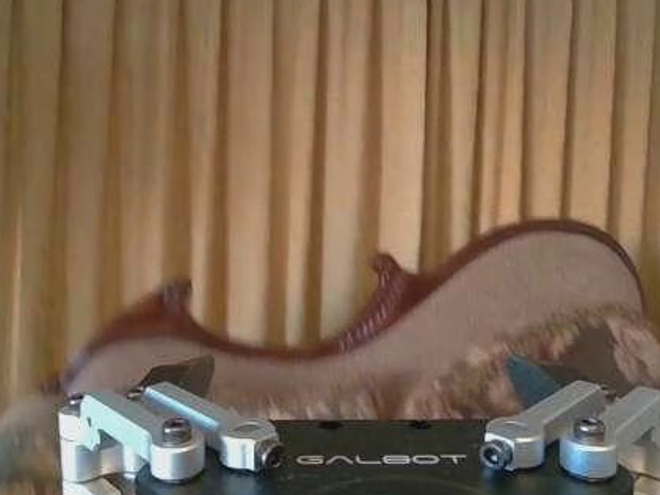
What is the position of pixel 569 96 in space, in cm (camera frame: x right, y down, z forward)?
(94.0, -59.5, 238.6)

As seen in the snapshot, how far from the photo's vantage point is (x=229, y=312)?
7.356ft

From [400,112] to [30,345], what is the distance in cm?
155.1

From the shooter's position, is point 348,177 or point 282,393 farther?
point 348,177

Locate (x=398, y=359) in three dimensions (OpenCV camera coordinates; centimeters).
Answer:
(18.9, 30.5, 170.2)

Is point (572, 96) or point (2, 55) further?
point (572, 96)

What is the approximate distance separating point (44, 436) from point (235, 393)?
0.433 m

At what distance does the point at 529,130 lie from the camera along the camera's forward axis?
2376mm

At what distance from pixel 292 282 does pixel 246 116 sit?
61.9 centimetres

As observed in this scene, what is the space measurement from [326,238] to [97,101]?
93.3 cm

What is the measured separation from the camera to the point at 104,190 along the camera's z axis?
213.2 cm

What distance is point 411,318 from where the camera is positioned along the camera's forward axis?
1.750 meters

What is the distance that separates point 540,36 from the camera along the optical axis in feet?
7.706

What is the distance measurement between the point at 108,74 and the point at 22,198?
518mm

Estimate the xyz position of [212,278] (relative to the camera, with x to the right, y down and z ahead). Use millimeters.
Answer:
(-421, 107, 2214)

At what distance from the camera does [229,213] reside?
2.201 meters

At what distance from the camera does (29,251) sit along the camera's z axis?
6.951 ft

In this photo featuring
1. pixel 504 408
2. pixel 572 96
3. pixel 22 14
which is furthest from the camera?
pixel 572 96

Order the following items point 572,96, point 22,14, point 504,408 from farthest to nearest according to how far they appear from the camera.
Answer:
point 572,96, point 22,14, point 504,408

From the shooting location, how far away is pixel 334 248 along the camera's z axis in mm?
2264

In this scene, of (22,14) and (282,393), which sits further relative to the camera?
(22,14)

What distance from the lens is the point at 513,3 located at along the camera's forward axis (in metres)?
2.321

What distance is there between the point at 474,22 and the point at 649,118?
32.42 inches
